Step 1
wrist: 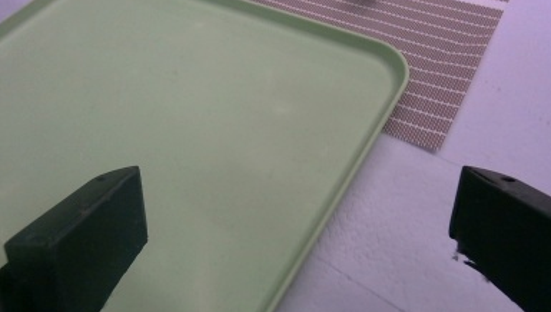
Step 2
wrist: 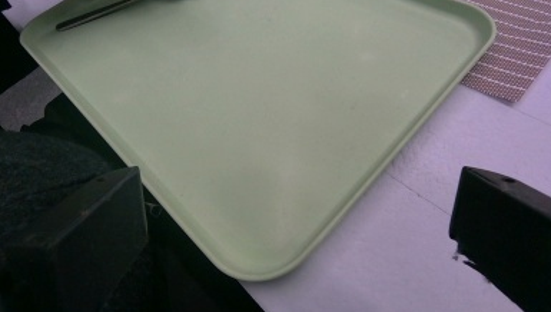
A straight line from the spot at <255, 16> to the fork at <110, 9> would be 16.9cm long.
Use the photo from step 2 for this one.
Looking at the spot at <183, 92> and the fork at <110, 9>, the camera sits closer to the spot at <183, 92>.
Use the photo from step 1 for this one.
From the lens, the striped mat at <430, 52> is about 23.7cm away.
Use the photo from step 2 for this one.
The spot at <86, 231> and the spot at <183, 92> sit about 20.9cm from each other.
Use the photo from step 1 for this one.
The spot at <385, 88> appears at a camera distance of 22.0cm.
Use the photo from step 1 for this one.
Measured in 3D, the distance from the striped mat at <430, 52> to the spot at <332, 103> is 8.9cm.
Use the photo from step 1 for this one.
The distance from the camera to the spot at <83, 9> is 32.3cm.
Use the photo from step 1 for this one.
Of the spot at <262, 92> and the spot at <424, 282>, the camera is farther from the spot at <262, 92>.
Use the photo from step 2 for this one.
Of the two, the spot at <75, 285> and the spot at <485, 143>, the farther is the spot at <485, 143>.
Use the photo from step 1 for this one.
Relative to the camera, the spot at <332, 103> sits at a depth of 22.0cm.
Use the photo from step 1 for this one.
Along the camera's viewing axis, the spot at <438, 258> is 16.4cm out.
